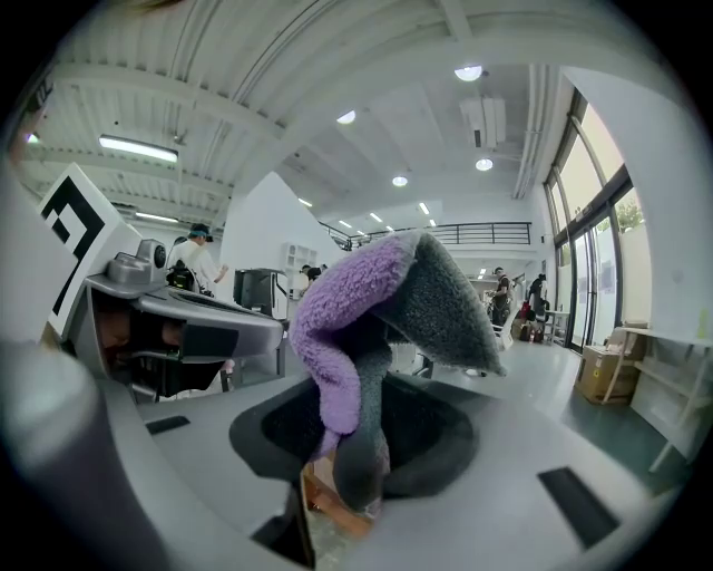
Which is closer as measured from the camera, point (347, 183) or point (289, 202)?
point (289, 202)

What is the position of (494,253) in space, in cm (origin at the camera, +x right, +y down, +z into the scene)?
(415.9, -104.7, 414.2)

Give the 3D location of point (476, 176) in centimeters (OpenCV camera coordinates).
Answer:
(354.4, -327.8, 375.2)

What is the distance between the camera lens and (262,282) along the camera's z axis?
2392 millimetres

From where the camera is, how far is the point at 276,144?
4.695 feet

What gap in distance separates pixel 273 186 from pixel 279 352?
3.767 m

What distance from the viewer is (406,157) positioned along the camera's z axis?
152.86 inches

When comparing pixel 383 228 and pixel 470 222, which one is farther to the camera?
pixel 383 228

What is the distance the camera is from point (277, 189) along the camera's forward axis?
11.153 ft

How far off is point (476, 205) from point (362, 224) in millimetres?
4216

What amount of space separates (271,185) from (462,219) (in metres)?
5.634

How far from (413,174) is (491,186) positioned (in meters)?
2.421

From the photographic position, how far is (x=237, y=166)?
1917mm

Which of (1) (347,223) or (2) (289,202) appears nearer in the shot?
(2) (289,202)

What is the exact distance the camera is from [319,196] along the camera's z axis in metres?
5.476

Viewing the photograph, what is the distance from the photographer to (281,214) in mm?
3590

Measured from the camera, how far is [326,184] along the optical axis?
531.4cm
